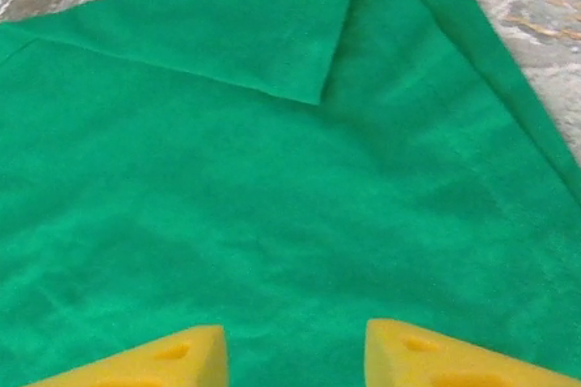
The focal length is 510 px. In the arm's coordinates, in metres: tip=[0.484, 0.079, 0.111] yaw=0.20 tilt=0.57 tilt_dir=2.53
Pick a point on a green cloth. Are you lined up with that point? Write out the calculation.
Green cloth: pixel (287, 143)
Where the gripper would land: (401, 246)
Offset right in the image ≈ -0.042 m
Offset up in the image ≈ 0.035 m
Image right, in the arm's axes = (cos(yaw), sin(yaw)) = (cos(0.20), sin(0.20)) = (0.980, 0.199)
Image up, in the arm's axes = (-sin(yaw), cos(yaw)) = (-0.199, 0.980)
Move = offset right × image right + offset up × image up = -0.042 × (0.980, 0.199) + 0.035 × (-0.199, 0.980) = (-0.048, 0.026) m
New position = tip + move = (0.484, 0.079) + (-0.048, 0.026) = (0.436, 0.105) m
Distance to move = √((-0.048)² + 0.026²) = 0.055 m
Lined up (within 0.02 m)? 0.055 ≥ 0.02, so no
